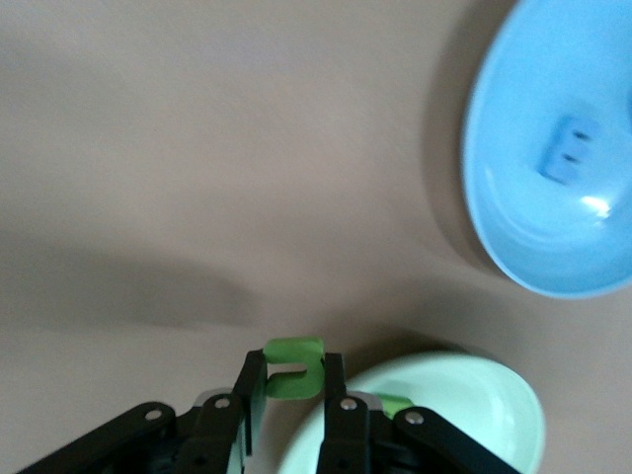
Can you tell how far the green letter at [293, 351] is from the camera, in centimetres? 16 cm.
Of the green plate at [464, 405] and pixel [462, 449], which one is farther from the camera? The green plate at [464, 405] sits farther back.
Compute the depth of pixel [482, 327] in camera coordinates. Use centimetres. Depth: 26 cm.
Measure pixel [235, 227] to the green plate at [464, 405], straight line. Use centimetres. The distance is about 21 cm.
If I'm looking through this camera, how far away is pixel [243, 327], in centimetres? Its depth is about 22 cm.
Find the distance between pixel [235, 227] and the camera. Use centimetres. Roughly 20 cm.
